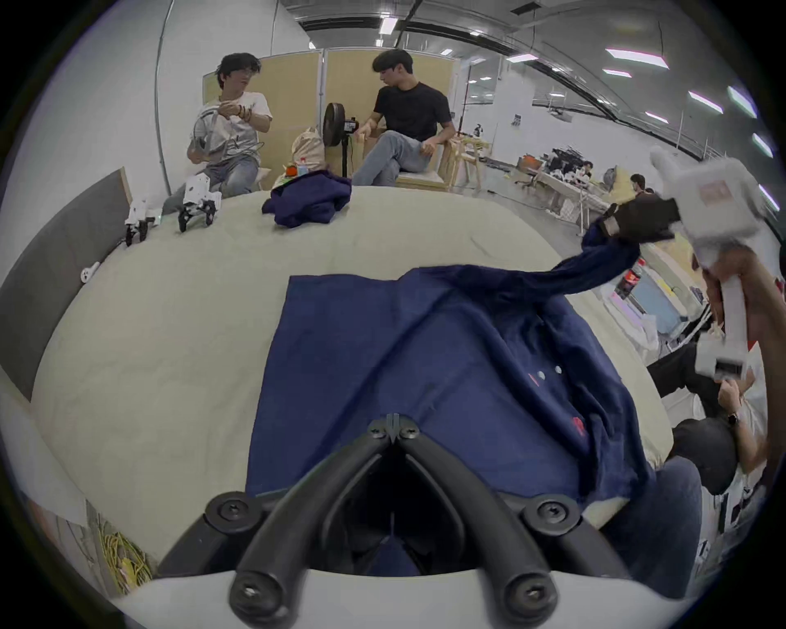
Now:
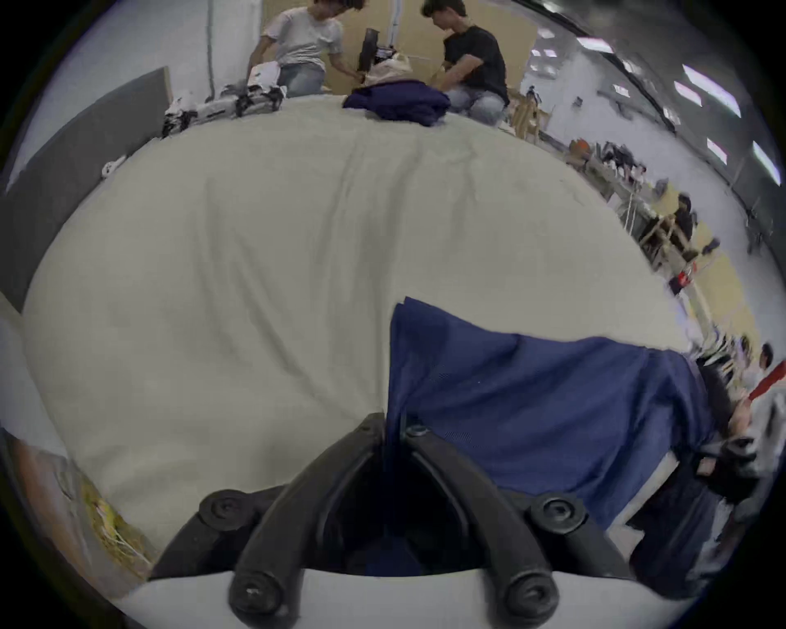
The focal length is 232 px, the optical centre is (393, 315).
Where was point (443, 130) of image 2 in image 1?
[342, 221]
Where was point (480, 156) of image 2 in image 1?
[362, 247]
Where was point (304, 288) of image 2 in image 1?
[206, 421]
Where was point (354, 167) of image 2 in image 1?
[241, 309]
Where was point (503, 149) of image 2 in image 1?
[400, 220]
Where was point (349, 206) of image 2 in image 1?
[231, 355]
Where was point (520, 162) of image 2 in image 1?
[412, 231]
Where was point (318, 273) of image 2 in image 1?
[211, 411]
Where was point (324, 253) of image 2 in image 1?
[215, 397]
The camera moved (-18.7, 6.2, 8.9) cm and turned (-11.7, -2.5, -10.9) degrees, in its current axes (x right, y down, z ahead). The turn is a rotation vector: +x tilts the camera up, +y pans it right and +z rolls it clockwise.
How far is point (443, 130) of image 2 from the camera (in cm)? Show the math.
Same point in image 1: (342, 221)
Lens distortion: too large to triangulate
Estimated depth ≈ 45.1 cm
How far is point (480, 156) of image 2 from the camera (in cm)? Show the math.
Same point in image 1: (362, 247)
Lens distortion: too large to triangulate
Estimated depth ≈ 38.0 cm
